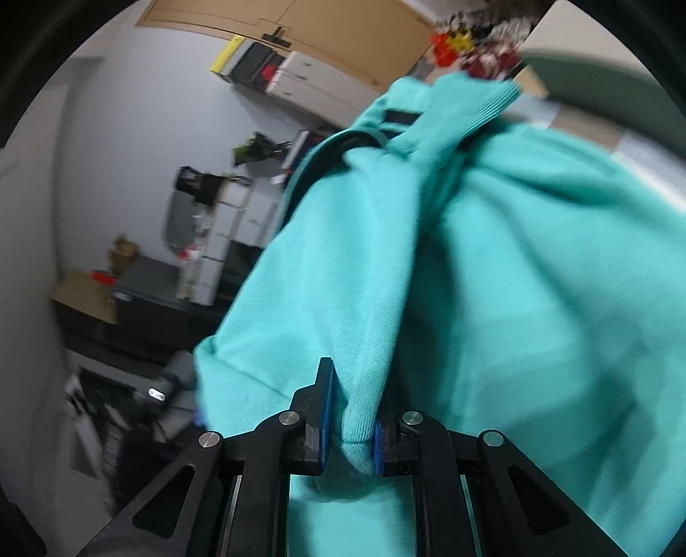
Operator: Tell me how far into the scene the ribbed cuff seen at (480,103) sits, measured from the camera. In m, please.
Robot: Estimated at 0.125 m.
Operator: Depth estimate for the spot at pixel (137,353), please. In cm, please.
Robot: Depth: 176.1 cm.
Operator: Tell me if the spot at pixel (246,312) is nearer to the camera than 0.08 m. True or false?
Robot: false
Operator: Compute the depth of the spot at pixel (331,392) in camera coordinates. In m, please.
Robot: Looks like 0.097 m.
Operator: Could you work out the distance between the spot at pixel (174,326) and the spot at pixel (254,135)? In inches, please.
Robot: About 56.7 in.
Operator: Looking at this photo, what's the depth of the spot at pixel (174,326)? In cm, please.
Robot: It's about 165.4 cm away.
